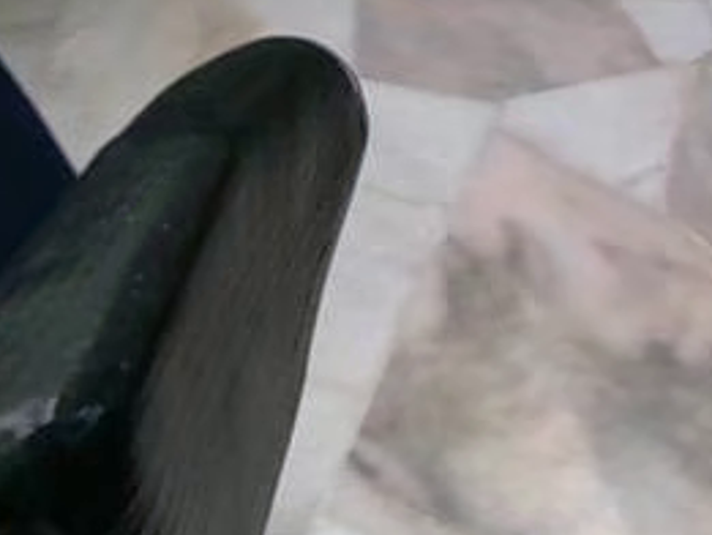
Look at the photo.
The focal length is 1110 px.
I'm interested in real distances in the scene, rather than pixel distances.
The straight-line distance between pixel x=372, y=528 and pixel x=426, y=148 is 13.4 inches.
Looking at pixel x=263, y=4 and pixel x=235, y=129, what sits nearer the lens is pixel x=235, y=129.
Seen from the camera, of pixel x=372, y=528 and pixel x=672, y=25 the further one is pixel x=672, y=25.
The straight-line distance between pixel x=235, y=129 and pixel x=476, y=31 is 40.0 inches.
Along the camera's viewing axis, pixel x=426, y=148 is 39.1 inches out.
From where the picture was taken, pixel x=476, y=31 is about 41.9 inches away.
